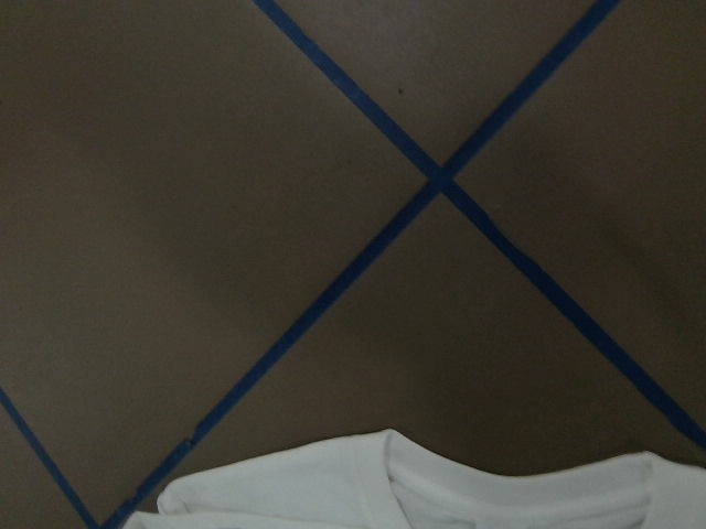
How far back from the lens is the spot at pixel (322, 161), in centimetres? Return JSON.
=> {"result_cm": 35.0}
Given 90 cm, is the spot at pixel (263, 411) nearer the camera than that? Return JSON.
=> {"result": true}
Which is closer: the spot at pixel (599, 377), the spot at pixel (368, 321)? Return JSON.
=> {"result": "spot at pixel (599, 377)"}
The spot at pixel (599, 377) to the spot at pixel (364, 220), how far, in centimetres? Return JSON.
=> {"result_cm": 17.0}
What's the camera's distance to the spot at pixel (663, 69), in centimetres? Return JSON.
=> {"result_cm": 28.3}
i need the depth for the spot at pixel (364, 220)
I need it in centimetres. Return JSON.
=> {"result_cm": 34.0}
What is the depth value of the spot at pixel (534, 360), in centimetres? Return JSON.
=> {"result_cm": 30.4}
